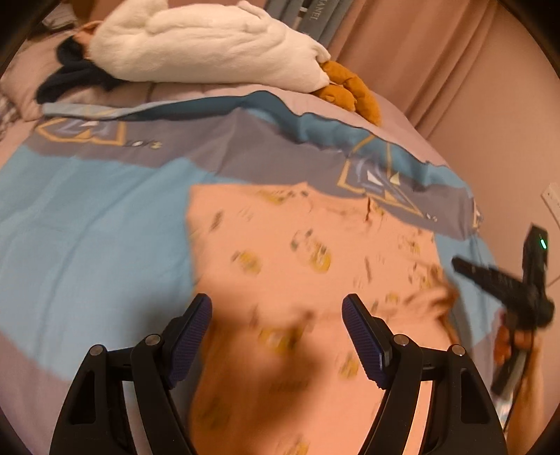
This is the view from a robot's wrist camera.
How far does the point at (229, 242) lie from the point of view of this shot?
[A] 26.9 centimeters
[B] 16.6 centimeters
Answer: [B] 16.6 centimeters
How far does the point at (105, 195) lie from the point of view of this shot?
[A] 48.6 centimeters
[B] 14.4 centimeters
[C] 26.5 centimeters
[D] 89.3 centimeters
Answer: [B] 14.4 centimeters
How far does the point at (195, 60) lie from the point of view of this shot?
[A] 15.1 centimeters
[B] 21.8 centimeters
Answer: [B] 21.8 centimeters
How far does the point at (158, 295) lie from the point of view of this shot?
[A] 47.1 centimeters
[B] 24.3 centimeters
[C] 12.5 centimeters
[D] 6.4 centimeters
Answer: [C] 12.5 centimeters
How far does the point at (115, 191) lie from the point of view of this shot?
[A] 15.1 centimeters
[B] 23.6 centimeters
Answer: [A] 15.1 centimeters
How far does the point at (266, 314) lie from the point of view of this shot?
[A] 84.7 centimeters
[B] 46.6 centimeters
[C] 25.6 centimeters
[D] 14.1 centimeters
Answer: [D] 14.1 centimeters
